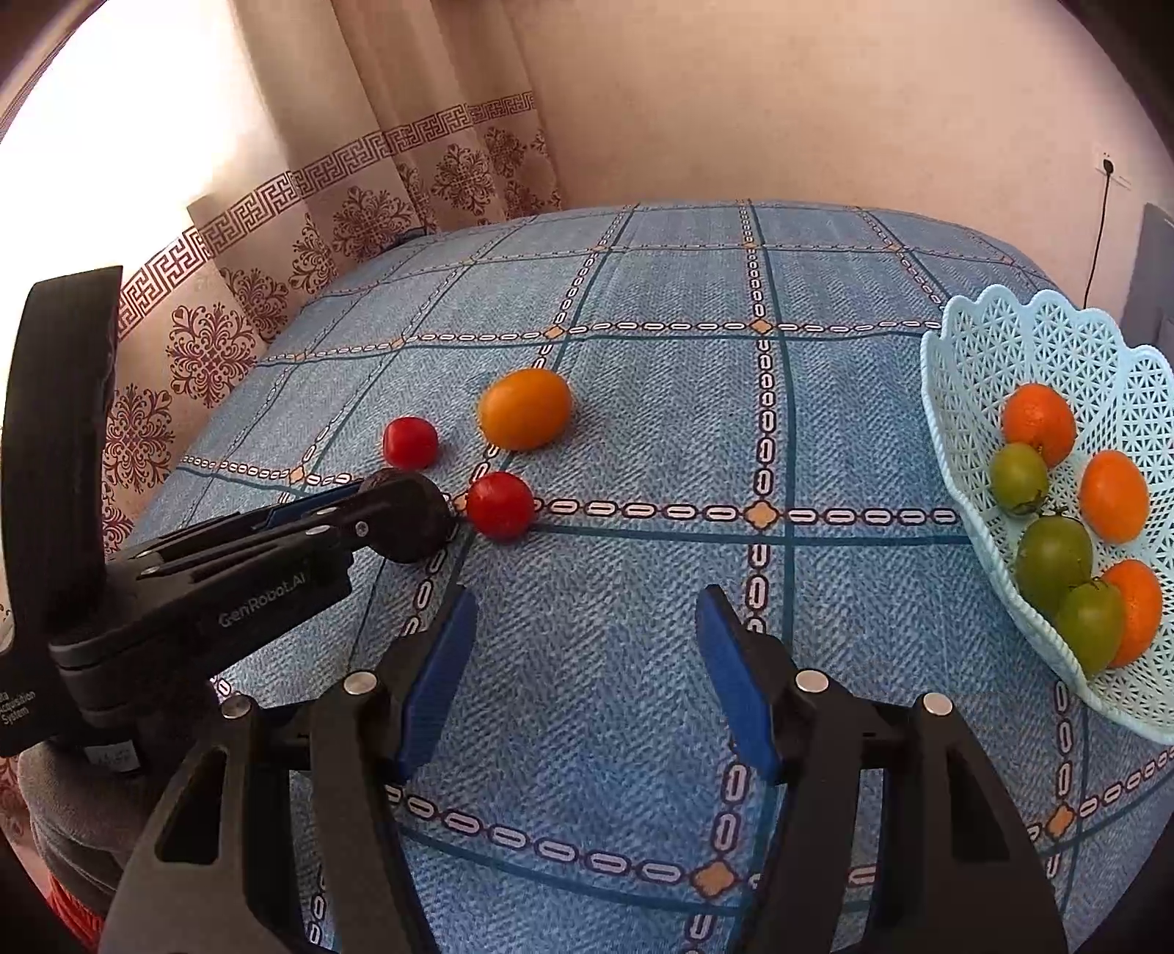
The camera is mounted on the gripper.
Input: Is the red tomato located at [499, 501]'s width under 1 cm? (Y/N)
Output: N
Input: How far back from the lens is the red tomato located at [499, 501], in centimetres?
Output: 17.1 cm
